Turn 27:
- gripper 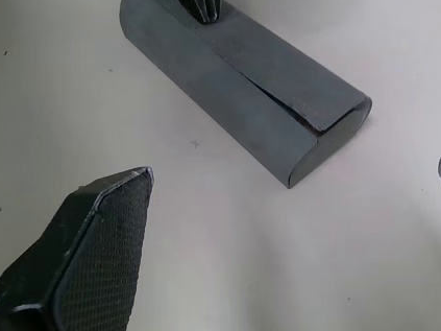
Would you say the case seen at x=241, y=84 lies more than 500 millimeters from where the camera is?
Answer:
nope
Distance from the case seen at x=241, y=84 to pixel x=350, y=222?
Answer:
90 millimeters
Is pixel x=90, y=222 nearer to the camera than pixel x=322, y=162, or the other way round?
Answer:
pixel x=90, y=222
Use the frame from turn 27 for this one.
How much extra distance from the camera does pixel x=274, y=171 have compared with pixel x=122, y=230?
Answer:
133 millimeters
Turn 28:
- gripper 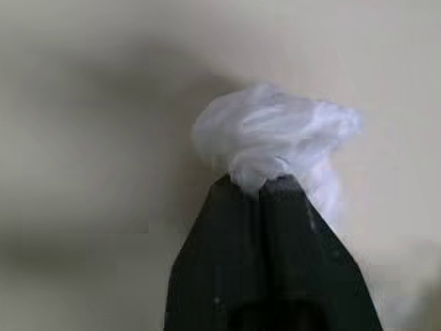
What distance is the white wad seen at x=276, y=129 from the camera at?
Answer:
87 millimeters
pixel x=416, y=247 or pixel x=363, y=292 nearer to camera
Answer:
pixel x=363, y=292
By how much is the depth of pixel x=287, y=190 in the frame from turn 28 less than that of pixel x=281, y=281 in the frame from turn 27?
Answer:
107 millimeters
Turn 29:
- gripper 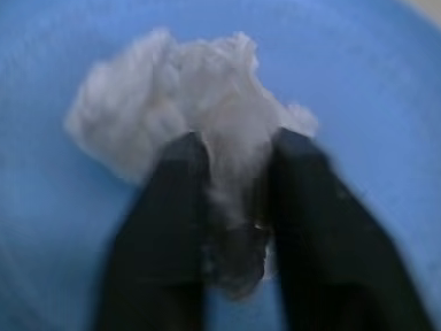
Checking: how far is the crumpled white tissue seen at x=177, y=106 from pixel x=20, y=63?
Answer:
83 millimeters
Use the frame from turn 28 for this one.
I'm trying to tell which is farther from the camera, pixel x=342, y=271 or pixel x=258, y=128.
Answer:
pixel x=258, y=128
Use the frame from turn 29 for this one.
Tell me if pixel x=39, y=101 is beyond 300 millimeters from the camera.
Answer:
nope
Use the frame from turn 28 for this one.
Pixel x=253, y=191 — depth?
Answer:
77 millimeters
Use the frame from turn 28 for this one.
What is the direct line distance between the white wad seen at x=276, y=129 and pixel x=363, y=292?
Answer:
39 millimeters
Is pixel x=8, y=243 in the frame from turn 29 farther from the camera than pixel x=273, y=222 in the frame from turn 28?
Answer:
yep
